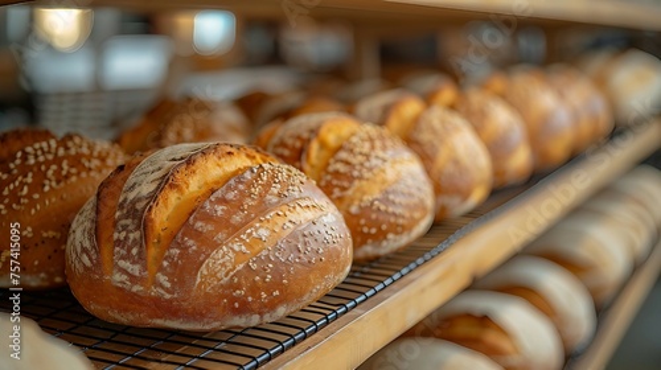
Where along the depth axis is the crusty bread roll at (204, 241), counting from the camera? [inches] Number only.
31.1

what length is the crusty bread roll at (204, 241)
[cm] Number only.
20.0

